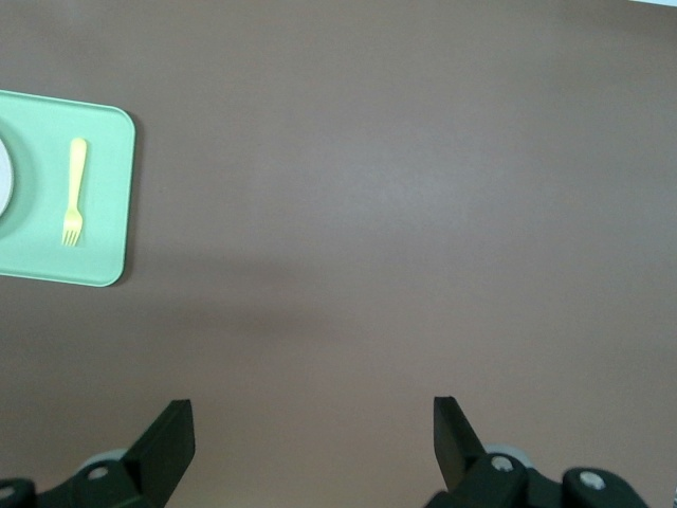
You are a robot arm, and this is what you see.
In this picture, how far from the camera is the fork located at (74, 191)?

roughly 60.0 cm

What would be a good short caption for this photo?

Yellow fork on a mint green tray

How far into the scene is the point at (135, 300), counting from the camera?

roughly 62.2 cm

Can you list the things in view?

I can see a mint green tray holding a yellow fork and part of a round white item, plus my two black gripper fingers, all over a plain greyish-brown surface.

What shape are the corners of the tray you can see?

Rounded

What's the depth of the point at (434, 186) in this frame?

roughly 62.1 cm

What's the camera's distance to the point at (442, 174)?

roughly 61.9 cm

